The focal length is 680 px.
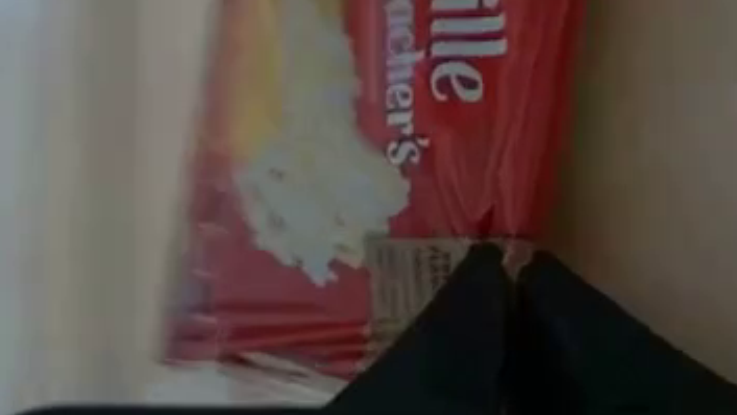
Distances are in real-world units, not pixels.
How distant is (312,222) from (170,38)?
94 mm

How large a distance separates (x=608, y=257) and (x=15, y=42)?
0.230 m

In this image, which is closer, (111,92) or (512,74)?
(512,74)

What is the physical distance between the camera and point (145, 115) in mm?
199

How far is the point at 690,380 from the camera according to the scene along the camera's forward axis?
0.061 meters

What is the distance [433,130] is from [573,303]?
0.048 m

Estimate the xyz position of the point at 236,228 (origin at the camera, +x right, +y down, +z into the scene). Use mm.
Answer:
(-27, 4, 146)

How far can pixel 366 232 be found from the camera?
0.414ft

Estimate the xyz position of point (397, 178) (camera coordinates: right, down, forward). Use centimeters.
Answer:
(0.6, -0.5, 12.3)

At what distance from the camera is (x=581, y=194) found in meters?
0.116

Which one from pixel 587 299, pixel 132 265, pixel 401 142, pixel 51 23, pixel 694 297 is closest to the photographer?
pixel 587 299

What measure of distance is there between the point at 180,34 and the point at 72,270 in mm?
75

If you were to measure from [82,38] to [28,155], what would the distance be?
4.2cm

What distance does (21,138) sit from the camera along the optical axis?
0.783ft

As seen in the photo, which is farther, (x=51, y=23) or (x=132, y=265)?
(x=51, y=23)

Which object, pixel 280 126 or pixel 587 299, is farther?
pixel 280 126

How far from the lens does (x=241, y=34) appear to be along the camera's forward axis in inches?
6.01

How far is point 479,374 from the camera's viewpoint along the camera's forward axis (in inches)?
2.57

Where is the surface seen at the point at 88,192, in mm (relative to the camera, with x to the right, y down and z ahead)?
(-81, -5, 209)

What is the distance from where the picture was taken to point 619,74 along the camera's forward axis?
11.5cm

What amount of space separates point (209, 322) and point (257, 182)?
0.031 meters

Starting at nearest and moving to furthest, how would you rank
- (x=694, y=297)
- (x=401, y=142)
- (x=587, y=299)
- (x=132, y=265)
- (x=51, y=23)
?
(x=587, y=299), (x=694, y=297), (x=401, y=142), (x=132, y=265), (x=51, y=23)

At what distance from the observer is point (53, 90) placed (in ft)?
0.764
